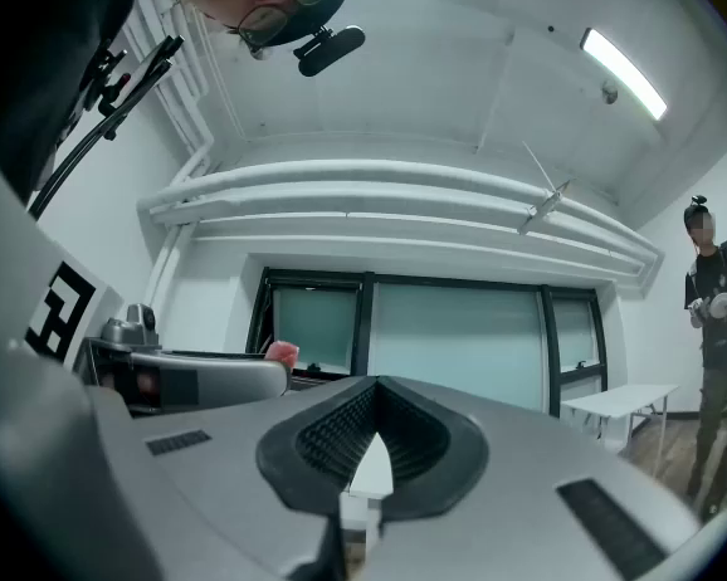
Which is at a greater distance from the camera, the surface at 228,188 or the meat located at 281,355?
The surface at 228,188.
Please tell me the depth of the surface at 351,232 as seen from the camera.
132.2 cm.
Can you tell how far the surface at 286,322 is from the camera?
162.8 cm.
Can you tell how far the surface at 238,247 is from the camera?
135.3 cm.
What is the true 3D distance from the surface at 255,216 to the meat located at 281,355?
148.8 cm.
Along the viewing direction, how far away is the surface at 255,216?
127.3 cm.
